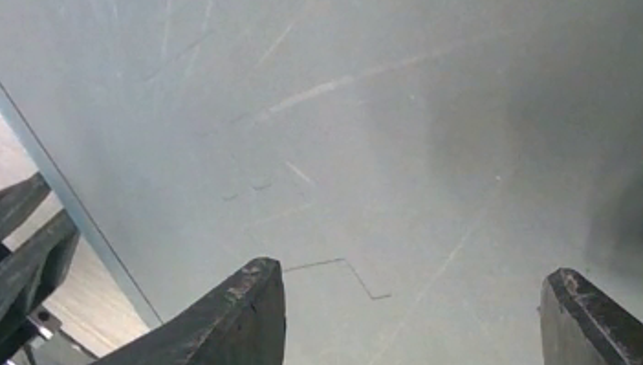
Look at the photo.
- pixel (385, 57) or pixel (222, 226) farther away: pixel (222, 226)
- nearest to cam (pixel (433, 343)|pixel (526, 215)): pixel (526, 215)
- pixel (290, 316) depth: 24.9 cm
